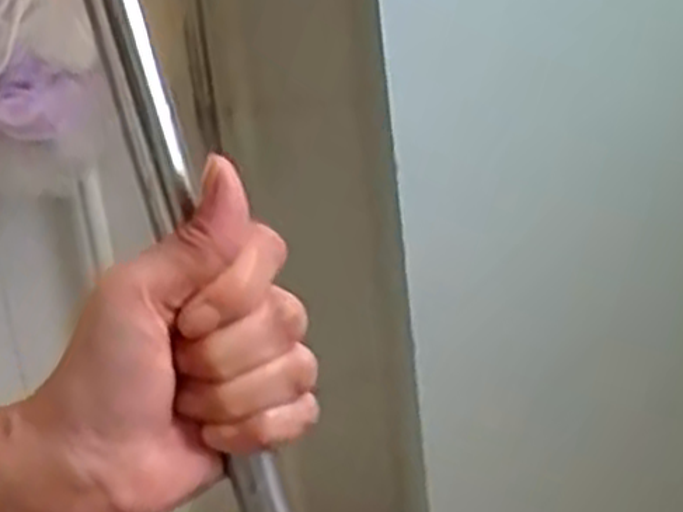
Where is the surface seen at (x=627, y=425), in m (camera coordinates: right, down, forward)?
(0.264, 0.157, 0.990)

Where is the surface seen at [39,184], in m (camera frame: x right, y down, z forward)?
(-0.242, -0.057, 0.837)

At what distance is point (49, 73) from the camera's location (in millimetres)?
791

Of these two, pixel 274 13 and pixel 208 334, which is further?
pixel 274 13

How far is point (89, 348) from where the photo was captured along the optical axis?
32.8 centimetres

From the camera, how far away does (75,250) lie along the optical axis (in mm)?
992

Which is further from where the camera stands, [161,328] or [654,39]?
[654,39]

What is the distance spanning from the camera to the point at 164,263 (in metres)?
0.327

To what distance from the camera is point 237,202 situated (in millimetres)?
329

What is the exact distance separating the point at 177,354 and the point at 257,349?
0.085 feet

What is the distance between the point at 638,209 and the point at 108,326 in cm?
49.4

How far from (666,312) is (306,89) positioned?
40.4 cm

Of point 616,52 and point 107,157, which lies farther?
point 107,157

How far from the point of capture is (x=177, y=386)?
0.344 metres

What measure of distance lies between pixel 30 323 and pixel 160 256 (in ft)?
2.352

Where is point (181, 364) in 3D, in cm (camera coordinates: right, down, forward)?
(-5.2, 3.5, 34.0)

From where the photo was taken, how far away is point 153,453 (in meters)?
0.343

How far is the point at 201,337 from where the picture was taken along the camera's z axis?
33.7 cm

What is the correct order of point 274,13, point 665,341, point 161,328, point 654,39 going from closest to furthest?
point 161,328
point 654,39
point 665,341
point 274,13

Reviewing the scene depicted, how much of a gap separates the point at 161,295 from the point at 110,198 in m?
0.655

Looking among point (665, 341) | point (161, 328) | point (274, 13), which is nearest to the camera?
point (161, 328)

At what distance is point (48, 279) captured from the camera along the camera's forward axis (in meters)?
0.997
